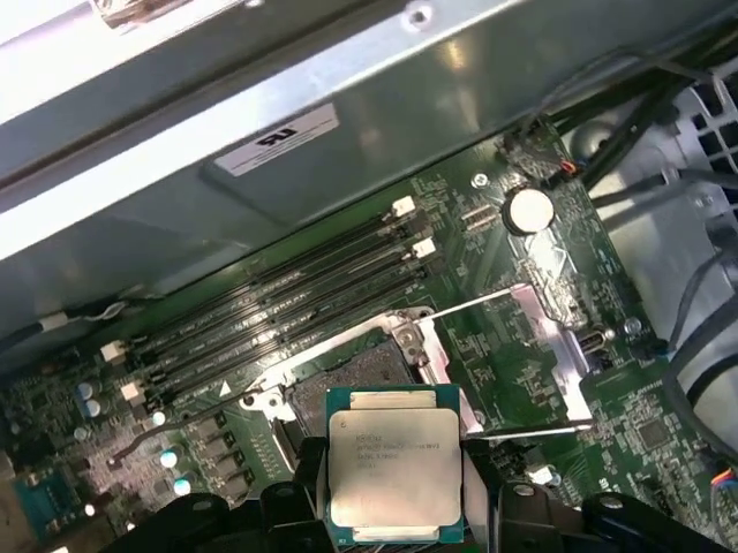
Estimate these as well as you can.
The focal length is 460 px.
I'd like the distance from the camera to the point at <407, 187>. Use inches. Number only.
8.7
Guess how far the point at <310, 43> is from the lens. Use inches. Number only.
2.8
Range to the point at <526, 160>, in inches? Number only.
8.6
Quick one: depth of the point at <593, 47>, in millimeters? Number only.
158
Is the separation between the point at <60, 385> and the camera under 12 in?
yes
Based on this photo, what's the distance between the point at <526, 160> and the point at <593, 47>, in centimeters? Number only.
6.5
